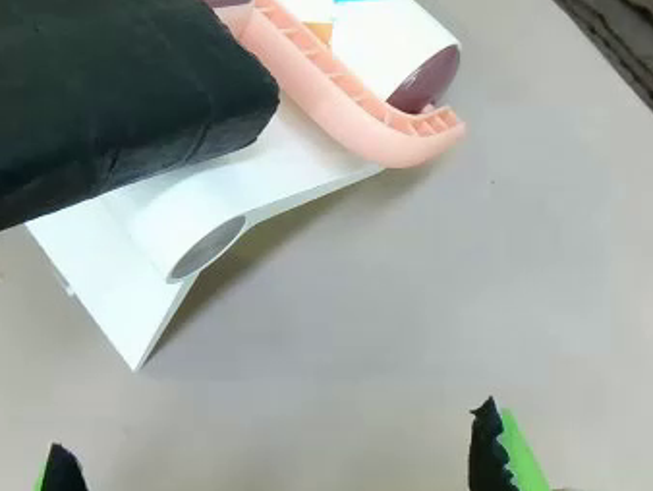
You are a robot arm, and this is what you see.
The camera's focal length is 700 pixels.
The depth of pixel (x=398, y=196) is 25 cm.
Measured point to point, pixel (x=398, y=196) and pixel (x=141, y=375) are 11 cm apart.
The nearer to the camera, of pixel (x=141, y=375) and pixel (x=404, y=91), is pixel (x=404, y=91).
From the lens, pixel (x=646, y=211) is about 24 cm away.
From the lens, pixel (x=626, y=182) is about 24 cm away.
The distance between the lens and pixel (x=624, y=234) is 24 cm.
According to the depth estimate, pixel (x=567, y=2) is 25 cm from the camera.
